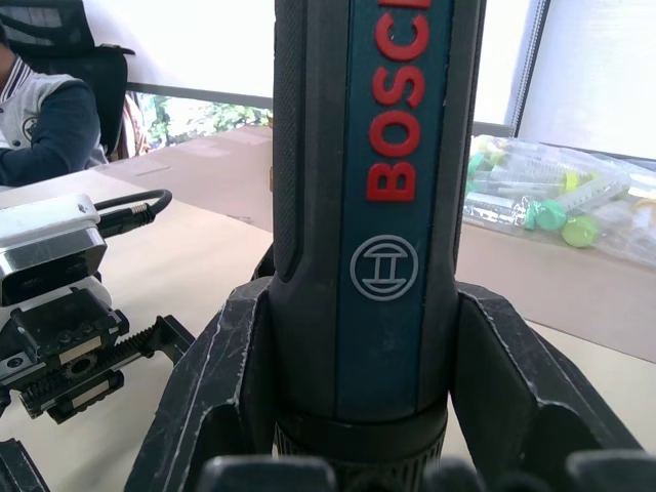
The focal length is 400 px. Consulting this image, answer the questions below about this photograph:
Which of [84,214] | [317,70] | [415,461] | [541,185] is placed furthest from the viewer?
[541,185]

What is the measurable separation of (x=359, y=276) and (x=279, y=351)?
0.025 meters

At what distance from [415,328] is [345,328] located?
12mm

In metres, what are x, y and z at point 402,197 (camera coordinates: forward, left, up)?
(0.063, -0.012, 0.008)

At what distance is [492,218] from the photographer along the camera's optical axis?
44.7cm

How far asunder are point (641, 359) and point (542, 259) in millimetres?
134

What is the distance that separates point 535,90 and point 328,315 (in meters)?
0.792

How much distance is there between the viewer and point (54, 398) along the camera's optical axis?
0.199 metres

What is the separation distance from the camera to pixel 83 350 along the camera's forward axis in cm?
19.6

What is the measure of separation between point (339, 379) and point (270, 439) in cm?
1.9

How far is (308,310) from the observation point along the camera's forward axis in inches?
2.76

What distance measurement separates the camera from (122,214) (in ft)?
0.662

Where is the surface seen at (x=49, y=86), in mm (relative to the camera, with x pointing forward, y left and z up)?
(1032, 726, 415)

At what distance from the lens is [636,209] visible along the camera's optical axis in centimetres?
43.0

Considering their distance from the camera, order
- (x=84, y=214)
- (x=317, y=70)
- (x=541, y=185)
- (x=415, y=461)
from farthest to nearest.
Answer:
(x=541, y=185) > (x=84, y=214) > (x=415, y=461) > (x=317, y=70)

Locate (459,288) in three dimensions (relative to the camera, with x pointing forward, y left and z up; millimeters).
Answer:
(79, -26, -8)

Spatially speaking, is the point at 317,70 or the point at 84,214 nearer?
the point at 317,70

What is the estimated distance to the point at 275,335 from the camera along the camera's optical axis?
0.257 feet

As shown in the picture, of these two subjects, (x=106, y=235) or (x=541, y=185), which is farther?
(x=541, y=185)

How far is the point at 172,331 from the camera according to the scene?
0.732ft

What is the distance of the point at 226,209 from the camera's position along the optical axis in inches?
19.93

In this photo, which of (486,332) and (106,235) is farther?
(106,235)

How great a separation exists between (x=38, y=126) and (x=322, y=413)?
1.226 meters
